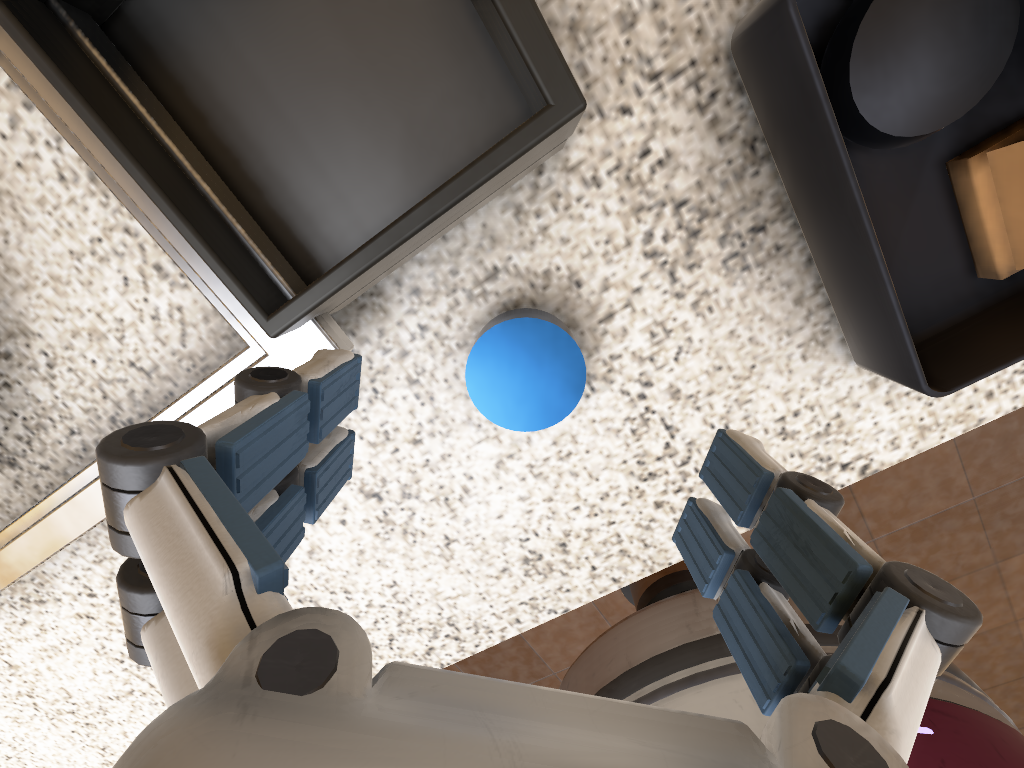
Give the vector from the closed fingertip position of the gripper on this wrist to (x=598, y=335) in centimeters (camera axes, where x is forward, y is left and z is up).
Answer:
(7.8, -4.1, 5.0)

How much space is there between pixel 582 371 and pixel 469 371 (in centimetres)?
5.6

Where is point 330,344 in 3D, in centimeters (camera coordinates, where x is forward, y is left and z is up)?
(18.3, 8.0, 1.7)

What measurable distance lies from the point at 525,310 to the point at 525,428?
6.1 cm

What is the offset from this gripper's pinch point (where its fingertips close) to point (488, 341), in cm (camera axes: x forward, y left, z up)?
(5.5, 1.7, 4.5)

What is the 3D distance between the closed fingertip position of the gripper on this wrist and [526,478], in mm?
115

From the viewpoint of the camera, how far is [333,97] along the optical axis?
16.9cm

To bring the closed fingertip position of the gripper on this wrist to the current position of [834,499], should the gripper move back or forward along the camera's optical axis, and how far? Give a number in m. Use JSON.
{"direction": "back", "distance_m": 0.040}

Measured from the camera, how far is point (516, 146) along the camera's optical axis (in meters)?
0.137

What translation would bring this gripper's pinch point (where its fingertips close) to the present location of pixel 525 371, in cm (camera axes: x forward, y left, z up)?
(5.9, -0.1, 3.0)

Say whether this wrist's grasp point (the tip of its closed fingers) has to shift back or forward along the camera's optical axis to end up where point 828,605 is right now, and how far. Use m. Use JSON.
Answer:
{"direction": "back", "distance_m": 0.058}

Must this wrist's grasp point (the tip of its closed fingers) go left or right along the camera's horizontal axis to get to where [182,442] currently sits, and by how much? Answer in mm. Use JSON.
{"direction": "left", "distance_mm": 64}

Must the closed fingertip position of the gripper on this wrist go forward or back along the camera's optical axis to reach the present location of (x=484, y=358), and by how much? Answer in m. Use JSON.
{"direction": "forward", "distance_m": 0.058}

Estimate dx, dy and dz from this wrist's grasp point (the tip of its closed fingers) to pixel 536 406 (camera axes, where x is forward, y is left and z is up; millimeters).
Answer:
(66, -7, 13)

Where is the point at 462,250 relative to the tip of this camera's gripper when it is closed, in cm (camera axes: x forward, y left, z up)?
(6.4, 3.1, 9.1)

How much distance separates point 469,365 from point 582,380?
0.056m

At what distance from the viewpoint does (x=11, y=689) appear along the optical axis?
339 mm

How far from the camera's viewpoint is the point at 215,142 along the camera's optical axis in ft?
0.576

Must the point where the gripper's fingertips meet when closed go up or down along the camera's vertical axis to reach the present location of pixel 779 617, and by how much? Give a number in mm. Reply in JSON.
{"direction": "down", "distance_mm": 34}

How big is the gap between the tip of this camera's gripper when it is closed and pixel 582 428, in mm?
103
